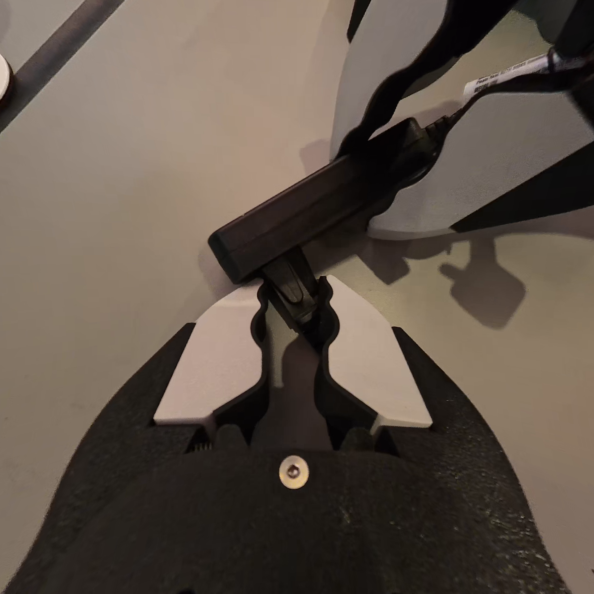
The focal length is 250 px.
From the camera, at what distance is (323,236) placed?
15.2 cm

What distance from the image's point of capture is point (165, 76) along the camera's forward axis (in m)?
0.169

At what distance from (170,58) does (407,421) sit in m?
0.251

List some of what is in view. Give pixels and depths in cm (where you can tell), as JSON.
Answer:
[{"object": "white cable label", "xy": [482, 87]}, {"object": "slim black power strip", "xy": [308, 199], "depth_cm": 11.2}, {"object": "black plug", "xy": [290, 286], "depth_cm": 12.1}, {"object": "beige table", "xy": [128, 193], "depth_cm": 15.6}]

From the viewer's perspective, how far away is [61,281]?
0.148 metres

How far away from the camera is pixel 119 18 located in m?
0.176

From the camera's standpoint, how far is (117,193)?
0.156 meters

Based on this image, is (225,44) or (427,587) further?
(225,44)

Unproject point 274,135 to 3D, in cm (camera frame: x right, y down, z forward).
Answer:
(-1.5, -10.6, 16.3)

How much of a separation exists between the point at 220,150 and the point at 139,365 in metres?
0.141

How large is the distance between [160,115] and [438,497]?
22.9 cm

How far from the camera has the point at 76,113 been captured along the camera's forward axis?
0.541ft

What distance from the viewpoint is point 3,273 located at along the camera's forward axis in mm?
149

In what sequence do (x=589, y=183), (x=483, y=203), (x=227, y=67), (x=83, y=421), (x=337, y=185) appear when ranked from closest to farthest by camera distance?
(x=589, y=183) → (x=483, y=203) → (x=337, y=185) → (x=83, y=421) → (x=227, y=67)

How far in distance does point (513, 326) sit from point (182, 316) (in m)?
0.191

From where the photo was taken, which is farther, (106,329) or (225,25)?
(225,25)

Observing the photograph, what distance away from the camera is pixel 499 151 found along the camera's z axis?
71 millimetres

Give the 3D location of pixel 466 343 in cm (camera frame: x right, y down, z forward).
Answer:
(9.7, 2.7, 14.3)
